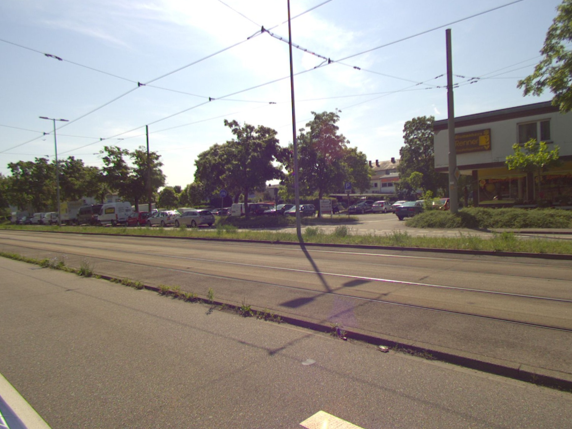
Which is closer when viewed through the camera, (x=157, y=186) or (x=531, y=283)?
(x=531, y=283)

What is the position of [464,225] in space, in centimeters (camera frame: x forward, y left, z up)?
(1928, -914, -54)

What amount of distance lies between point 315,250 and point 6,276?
879 cm

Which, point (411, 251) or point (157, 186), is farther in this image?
point (157, 186)

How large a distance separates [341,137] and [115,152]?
92.8 ft

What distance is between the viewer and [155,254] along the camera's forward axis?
13763 millimetres

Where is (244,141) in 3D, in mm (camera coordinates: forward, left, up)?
(32586, 3568, 6053)

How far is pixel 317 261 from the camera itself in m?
10.0

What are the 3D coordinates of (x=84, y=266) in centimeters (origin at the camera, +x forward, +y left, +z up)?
(1135, 595, -149)

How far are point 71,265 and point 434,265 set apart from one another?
33.5 ft

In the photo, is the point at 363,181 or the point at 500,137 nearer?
the point at 500,137

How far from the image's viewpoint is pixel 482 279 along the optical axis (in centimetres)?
694

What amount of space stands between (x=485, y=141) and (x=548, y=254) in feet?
62.2

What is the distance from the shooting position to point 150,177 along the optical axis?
44949 millimetres

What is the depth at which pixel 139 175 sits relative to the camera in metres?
44.5

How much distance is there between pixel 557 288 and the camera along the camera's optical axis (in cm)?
602

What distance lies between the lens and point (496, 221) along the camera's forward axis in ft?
60.4

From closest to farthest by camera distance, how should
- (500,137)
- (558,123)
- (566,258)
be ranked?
(566,258), (558,123), (500,137)

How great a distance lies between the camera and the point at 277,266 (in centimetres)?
965

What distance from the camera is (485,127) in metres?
25.4

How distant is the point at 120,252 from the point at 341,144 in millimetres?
23197

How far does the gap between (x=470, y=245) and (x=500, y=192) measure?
2171 centimetres

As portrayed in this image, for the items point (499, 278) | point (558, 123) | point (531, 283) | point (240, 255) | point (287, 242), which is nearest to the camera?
point (531, 283)
